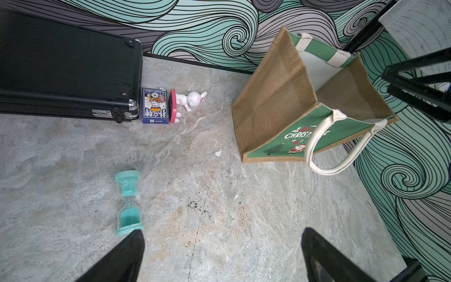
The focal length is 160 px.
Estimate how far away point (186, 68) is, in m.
0.509
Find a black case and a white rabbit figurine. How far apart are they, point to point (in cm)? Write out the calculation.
Black case: pixel (71, 68), depth ≈ 31.1 cm
White rabbit figurine: pixel (191, 100), depth ≈ 42.0 cm
Offset in the image plane ≈ 21.9 cm
Depth offset = 42.0 - 31.1 = 10.9 cm
Straight-line distance = √(offset in the image plane² + depth offset²) = √(21.9² + 10.9²) = 24.5 cm
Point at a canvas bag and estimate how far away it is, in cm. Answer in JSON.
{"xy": [290, 121], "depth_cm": 29.6}
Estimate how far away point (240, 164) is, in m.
0.430
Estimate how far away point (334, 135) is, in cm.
37.6
